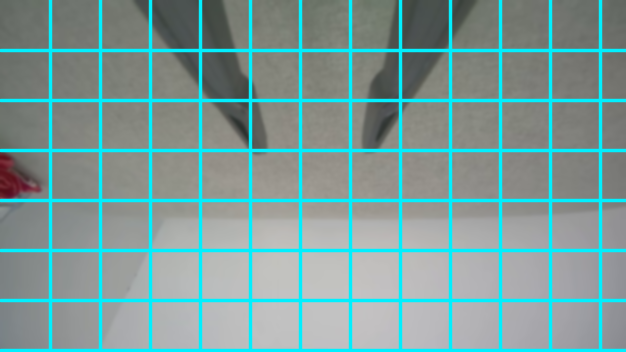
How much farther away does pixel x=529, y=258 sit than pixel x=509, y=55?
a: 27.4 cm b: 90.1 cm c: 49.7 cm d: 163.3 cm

a: 27.4 cm

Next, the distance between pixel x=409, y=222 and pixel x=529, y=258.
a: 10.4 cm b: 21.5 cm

b: 21.5 cm

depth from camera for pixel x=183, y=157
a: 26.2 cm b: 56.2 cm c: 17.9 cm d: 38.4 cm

a: 26.2 cm

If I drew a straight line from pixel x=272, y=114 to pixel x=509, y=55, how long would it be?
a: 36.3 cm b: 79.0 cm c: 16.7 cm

c: 16.7 cm

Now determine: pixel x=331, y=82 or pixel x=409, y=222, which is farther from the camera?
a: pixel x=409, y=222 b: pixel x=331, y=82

a: pixel x=409, y=222

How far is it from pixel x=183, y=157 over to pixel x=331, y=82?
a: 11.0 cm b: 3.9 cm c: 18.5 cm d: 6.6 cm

c: 18.5 cm

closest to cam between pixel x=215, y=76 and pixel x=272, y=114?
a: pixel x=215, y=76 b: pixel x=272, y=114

a: pixel x=215, y=76

